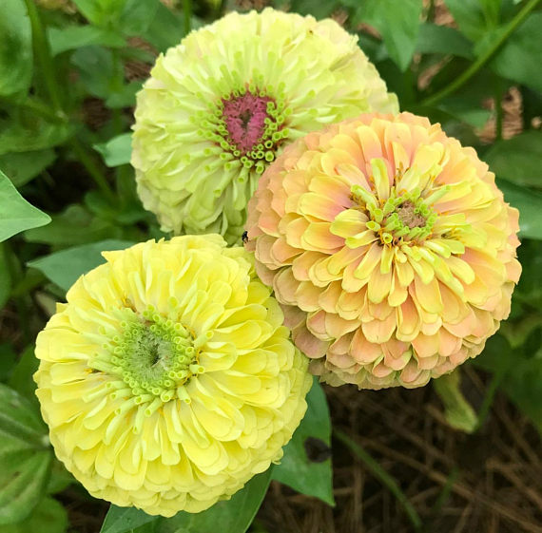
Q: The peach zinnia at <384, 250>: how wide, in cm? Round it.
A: around 8 centimeters
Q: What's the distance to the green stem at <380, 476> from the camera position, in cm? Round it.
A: around 43 centimeters
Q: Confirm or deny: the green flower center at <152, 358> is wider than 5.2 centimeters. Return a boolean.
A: false
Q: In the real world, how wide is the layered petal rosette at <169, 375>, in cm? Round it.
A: around 8 centimeters
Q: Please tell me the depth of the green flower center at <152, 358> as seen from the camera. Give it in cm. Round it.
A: around 25 centimeters
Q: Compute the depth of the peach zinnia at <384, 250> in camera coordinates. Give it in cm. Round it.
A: around 25 centimeters
